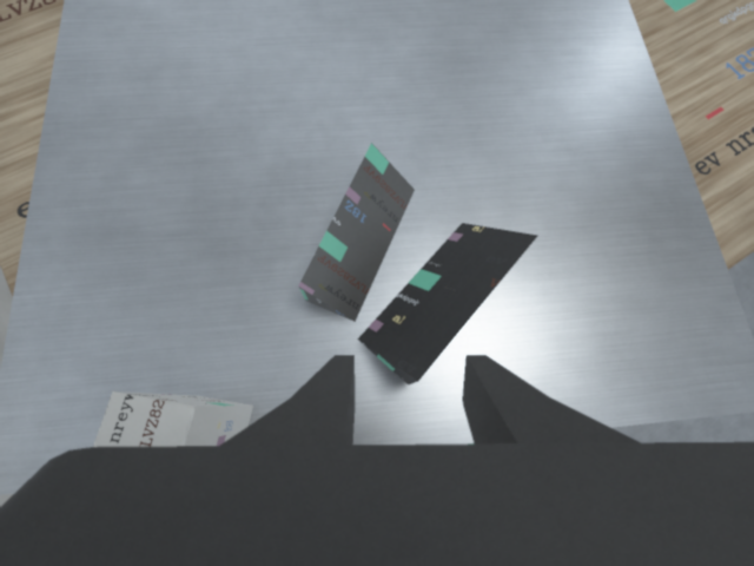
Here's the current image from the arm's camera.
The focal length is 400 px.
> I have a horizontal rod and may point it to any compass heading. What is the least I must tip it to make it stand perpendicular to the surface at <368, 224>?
46 deg
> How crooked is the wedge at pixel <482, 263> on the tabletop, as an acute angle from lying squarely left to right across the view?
49 deg
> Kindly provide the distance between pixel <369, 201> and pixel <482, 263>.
85 mm
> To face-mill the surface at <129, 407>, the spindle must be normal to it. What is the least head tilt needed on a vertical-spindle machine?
0 deg
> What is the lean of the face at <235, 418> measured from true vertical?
0 deg
